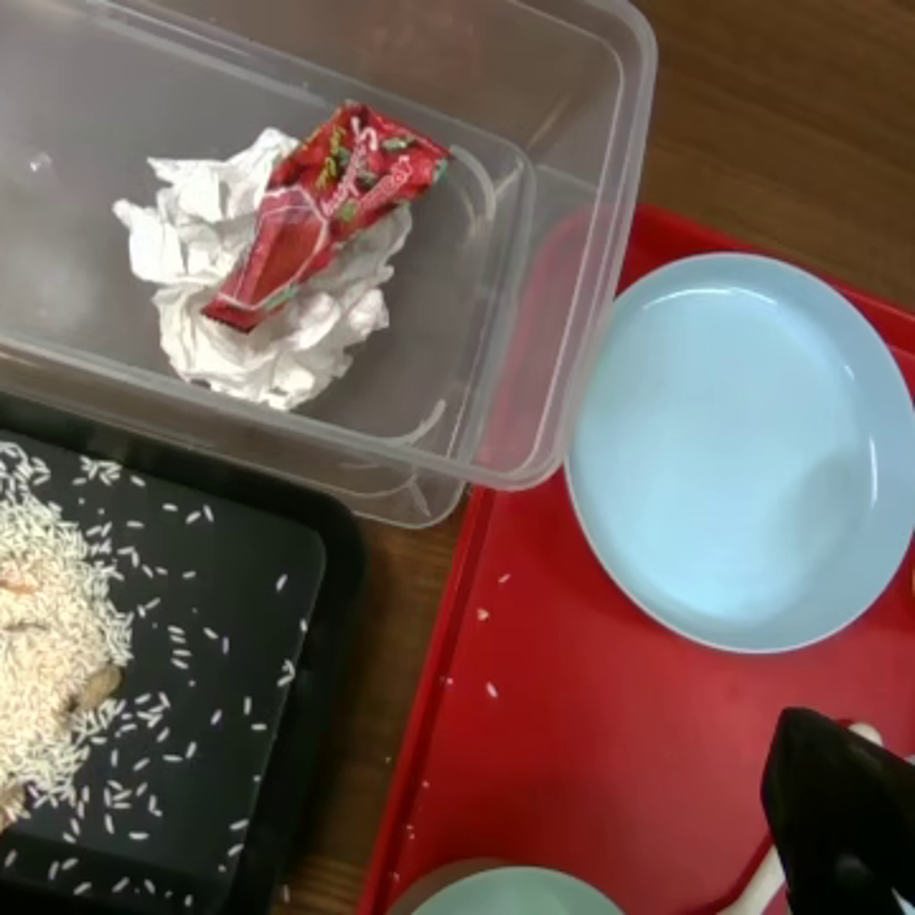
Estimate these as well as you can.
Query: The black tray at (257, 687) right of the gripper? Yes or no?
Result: No.
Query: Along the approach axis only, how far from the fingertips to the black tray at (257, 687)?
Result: 0.191 metres.
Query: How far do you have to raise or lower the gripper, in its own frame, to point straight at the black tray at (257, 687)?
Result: Down by 0.160 metres.
